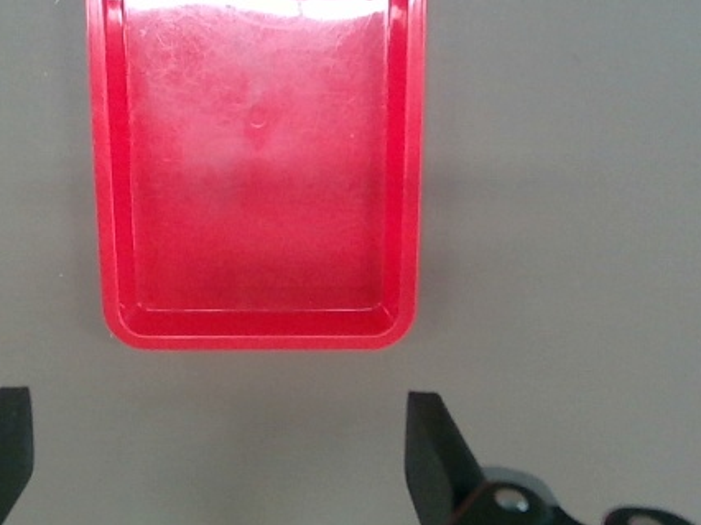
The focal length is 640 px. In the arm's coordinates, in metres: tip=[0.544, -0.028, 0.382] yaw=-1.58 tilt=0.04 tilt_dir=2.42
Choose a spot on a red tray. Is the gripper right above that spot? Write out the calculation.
Red tray: pixel (255, 328)
Going straight down, the gripper lands at: (261, 178)
Error right in the picture ≈ -0.006 m
Error up in the picture ≈ -0.128 m
Picture right, in the arm's axes = (cos(yaw), sin(yaw)) = (cos(-1.58), sin(-1.58)) = (-0.009, -1.000)
Picture up, in the arm's axes = (-sin(yaw), cos(yaw)) = (1.000, -0.009)
Move = error right × picture right + error up × picture up = -0.006 × (-0.009, -1.000) + (-0.128) × (1.000, -0.009) = (-0.128, 0.007) m
New position = tip + move = (0.544, -0.028) + (-0.128, 0.007) = (0.416, -0.021) m
Length of the move = √((-0.128)² + 0.007²) = 0.128 m
Lined up (within 0.02 m)? 0.128 ≥ 0.02, so no
